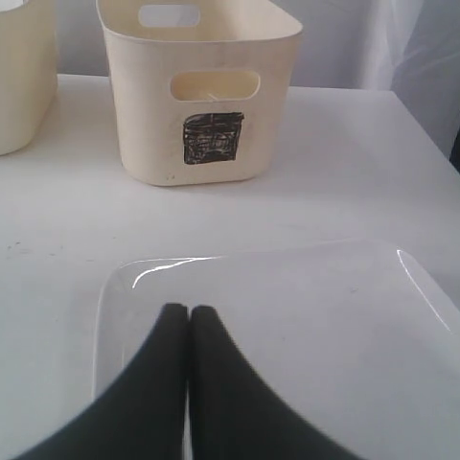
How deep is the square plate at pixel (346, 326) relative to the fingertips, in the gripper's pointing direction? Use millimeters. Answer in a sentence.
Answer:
The forward distance from the fingertips along the approach axis to the square plate at pixel (346, 326) is 184 millimeters.
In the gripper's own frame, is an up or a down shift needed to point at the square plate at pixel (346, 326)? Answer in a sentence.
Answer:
In the end effector's frame, the vertical direction toward the square plate at pixel (346, 326) is down.
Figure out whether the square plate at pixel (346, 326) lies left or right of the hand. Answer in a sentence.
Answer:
In this image, the square plate at pixel (346, 326) sits on the gripper's right.
